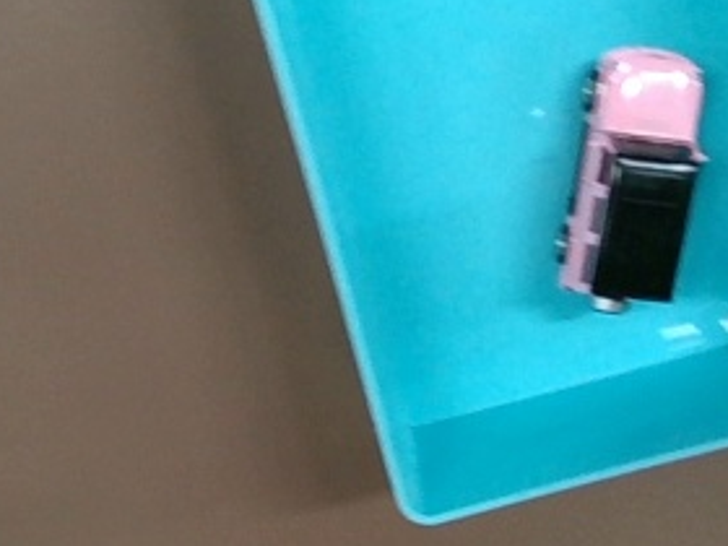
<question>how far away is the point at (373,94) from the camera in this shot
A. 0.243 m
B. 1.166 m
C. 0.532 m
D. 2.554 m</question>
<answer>C.</answer>
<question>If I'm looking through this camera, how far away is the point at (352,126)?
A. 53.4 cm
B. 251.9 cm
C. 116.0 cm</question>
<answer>A.</answer>
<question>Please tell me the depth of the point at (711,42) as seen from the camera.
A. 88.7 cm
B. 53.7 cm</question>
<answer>B.</answer>
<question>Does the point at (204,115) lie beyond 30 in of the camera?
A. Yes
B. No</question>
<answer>B.</answer>
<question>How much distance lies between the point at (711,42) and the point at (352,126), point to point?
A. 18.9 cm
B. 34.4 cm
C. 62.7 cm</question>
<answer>A.</answer>
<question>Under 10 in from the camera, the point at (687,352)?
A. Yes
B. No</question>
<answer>B.</answer>
